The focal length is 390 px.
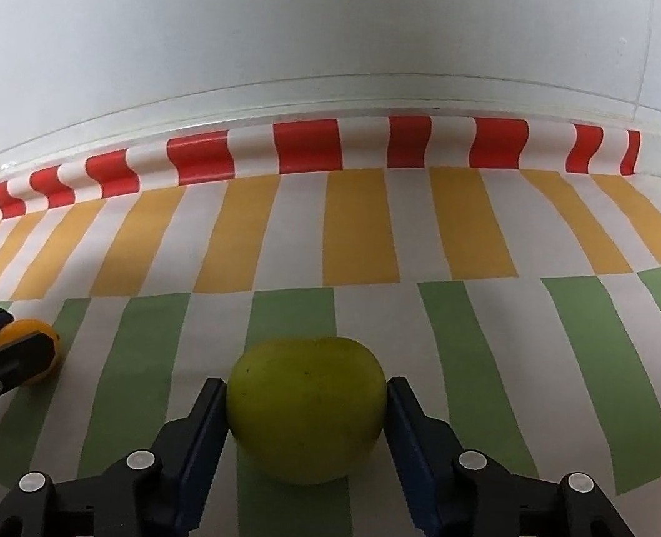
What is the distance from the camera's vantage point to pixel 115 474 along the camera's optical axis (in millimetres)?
61

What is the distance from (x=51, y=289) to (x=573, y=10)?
1.338 feet

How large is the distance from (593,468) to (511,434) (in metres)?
0.04

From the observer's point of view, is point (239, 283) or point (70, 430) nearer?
point (70, 430)

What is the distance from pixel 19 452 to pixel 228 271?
14.5 cm

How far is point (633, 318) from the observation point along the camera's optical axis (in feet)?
0.51

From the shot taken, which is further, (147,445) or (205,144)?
(205,144)

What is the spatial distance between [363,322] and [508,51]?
21.9 cm

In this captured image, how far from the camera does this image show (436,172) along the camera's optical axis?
25.7 cm

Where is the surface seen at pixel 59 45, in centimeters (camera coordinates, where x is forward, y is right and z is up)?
(19.8, -19.7, 17.0)

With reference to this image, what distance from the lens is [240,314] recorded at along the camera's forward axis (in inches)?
6.89

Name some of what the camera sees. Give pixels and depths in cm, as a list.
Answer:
- orange (26,329): 14.1 cm
- green apple (307,418): 9.2 cm

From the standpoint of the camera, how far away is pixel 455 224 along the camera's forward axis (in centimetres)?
21.6

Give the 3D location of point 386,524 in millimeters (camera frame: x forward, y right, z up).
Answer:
(106, 20, -84)

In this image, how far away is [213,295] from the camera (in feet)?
0.61

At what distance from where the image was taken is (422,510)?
0.225 feet

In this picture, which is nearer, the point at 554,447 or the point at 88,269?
the point at 554,447

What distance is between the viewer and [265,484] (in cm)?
11.8
